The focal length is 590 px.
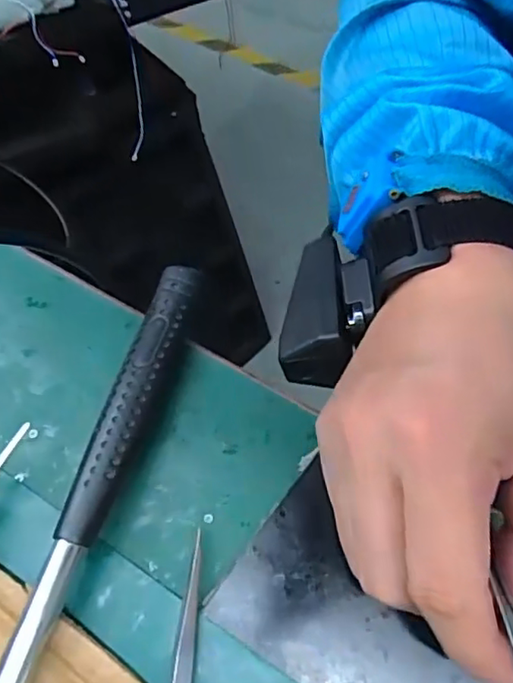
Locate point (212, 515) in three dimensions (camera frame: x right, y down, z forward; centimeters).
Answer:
(-1.8, 7.3, 24.7)

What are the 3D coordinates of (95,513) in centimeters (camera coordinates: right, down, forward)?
(-6.2, 6.6, 22.8)

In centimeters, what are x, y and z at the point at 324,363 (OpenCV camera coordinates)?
(2.9, 0.9, 25.1)

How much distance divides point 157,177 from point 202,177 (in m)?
0.078

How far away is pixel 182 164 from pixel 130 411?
1.900ft

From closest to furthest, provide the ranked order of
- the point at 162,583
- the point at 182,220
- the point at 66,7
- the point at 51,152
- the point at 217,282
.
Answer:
the point at 162,583 < the point at 66,7 < the point at 51,152 < the point at 182,220 < the point at 217,282

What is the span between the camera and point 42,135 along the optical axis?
588mm

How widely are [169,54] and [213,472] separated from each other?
1043mm

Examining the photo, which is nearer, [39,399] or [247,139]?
[39,399]

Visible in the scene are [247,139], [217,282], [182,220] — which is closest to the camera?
[182,220]

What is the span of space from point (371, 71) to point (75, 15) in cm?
36.9

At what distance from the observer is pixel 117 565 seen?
239 millimetres

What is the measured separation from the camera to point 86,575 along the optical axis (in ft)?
0.778

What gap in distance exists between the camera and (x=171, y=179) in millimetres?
759

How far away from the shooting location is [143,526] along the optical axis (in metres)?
0.247

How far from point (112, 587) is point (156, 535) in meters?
0.025

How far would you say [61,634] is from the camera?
0.719ft

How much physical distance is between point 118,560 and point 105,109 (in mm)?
560

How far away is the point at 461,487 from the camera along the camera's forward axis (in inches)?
6.35

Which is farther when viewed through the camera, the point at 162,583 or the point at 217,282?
the point at 217,282

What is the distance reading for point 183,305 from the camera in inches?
10.74

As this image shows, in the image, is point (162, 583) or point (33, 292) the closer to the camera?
point (162, 583)

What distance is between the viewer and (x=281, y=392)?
271 mm
